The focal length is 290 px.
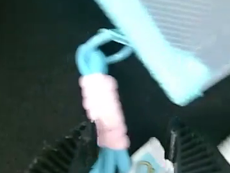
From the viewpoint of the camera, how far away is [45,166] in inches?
3.93

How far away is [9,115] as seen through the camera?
148 millimetres

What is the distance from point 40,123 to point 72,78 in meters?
0.03

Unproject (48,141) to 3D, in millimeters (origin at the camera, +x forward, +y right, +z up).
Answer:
(153, -35, -29)

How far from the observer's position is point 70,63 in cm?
13.9

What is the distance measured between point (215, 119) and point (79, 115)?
0.229 feet

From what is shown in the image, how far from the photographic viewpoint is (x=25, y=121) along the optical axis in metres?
0.15

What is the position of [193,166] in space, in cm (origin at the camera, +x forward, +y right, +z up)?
(9.9, 2.7, -2.7)

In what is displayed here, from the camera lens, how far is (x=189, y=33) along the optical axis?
133mm

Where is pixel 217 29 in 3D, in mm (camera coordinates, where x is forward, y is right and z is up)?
(133, 47, 26)

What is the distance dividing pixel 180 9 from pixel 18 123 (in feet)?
0.32

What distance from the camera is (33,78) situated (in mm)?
141

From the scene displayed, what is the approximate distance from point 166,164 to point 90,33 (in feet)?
0.26

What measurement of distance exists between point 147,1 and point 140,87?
0.132 ft

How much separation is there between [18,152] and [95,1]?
0.290ft

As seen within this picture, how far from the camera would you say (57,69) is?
14.0 cm

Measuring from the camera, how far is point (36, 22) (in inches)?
5.20

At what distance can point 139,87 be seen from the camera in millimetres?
143
